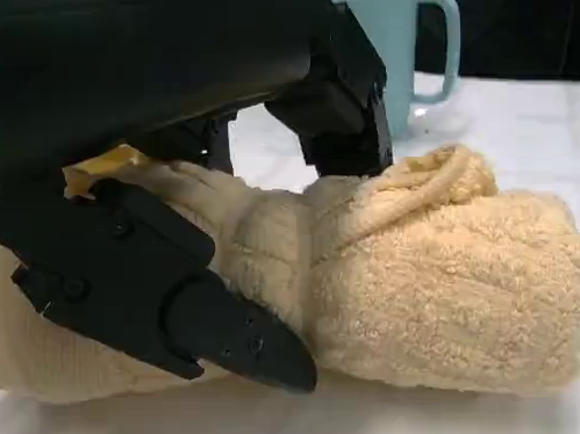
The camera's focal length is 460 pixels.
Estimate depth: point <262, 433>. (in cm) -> Its depth is about 14.1 centimetres.
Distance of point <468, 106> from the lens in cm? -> About 35.2 centimetres from the camera.
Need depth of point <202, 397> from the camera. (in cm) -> Close to 15.6 centimetres.
